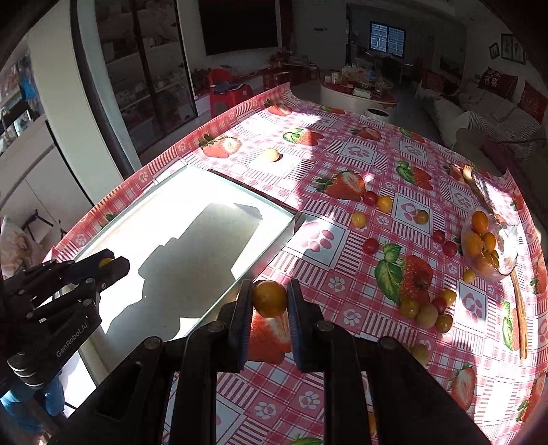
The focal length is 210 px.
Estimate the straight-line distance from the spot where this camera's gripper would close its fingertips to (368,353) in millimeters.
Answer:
75

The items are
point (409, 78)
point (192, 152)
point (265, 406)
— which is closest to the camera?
point (265, 406)

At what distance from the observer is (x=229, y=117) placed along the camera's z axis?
1.363 ft

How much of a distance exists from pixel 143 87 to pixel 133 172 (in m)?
0.82

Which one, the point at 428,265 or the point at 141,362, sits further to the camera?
the point at 428,265

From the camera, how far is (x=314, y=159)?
364 millimetres

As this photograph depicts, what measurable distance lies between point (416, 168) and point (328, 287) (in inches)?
13.38

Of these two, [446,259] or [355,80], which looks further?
[355,80]

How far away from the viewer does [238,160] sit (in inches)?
14.65

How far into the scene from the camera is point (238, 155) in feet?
1.26

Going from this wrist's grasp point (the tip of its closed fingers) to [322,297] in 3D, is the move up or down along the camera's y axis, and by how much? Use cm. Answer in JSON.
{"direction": "down", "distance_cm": 3.0}

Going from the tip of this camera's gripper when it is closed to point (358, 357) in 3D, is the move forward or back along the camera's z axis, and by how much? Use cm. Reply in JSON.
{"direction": "back", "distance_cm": 6.4}

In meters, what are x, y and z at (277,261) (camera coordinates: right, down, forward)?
(0.010, 0.031, 0.237)

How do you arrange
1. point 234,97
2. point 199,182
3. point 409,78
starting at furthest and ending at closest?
point 409,78, point 234,97, point 199,182

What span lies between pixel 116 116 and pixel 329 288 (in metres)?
1.44

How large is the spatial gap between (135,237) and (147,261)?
0.06 m

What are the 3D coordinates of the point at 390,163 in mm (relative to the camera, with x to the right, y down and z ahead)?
(246, -143, 356)

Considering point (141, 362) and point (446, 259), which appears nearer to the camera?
point (141, 362)

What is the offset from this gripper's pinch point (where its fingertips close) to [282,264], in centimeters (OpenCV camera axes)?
(1.4, -0.3, 10.5)

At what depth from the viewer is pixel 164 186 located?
298 mm

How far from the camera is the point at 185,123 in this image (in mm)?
1810

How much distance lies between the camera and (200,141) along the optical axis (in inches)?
14.84

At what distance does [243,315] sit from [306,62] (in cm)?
430.3

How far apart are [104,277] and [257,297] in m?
0.13

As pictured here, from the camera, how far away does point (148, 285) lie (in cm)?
21.7

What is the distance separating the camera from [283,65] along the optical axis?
2682 millimetres

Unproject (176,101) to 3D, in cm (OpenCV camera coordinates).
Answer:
(-88.3, -127.9, 159.6)
